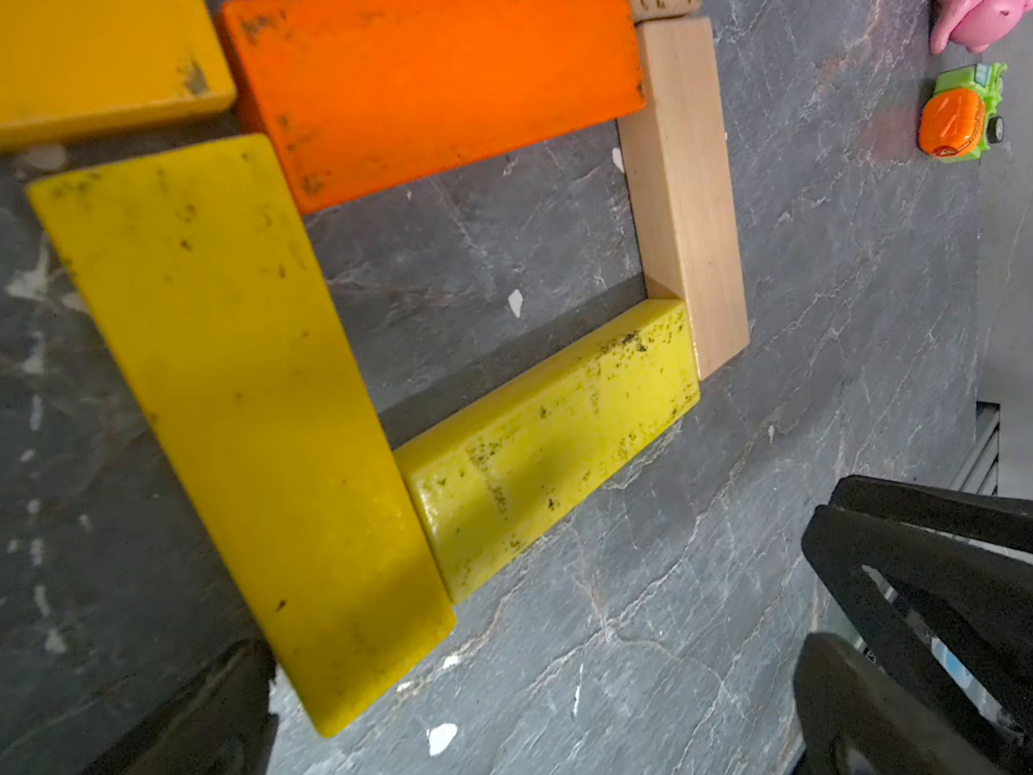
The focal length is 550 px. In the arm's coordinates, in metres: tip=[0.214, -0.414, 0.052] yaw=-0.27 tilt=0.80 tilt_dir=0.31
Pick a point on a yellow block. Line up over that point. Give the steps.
Yellow block: pixel (177, 234)
Going straight down, the gripper lands at: (469, 629)
Gap right in the picture ≈ -0.048 m
Gap up in the picture ≈ 0.069 m
Picture right, in the arm's axes = (cos(yaw), sin(yaw)) = (cos(-0.27), sin(-0.27)) = (0.964, -0.267)
Picture up, in the arm's axes = (-sin(yaw), cos(yaw)) = (0.267, 0.964)
Move = gap right * picture right + gap up * picture up = -0.048 * (0.964, -0.267) + 0.069 * (0.267, 0.964) = (-0.028, 0.079) m
Target = tip + move = (0.214, -0.414) + (-0.028, 0.079) = (0.186, -0.335) m
Length of the move = sqrt((-0.028)^2 + 0.079^2) = 0.084 m
Already lined up (within 0.02 m)? 0.084 >= 0.02, so no
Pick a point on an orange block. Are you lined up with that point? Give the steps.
Orange block: pixel (395, 84)
Going straight down, the gripper lands at: (469, 629)
Gap right in the picture ≈ -0.016 m
Gap up in the picture ≈ 0.095 m
Picture right, in the arm's axes = (cos(yaw), sin(yaw)) = (cos(-0.27), sin(-0.27)) = (0.964, -0.267)
Picture up, in the arm's axes = (-sin(yaw), cos(yaw)) = (0.267, 0.964)
Move = gap right * picture right + gap up * picture up = -0.016 * (0.964, -0.267) + 0.095 * (0.267, 0.964) = (0.010, 0.096) m
Target = tip + move = (0.214, -0.414) + (0.010, 0.096) = (0.224, -0.318) m
Length of the move = sqrt(0.010^2 + 0.096^2) = 0.097 m
Lined up (within 0.02 m)? 0.097 >= 0.02, so no
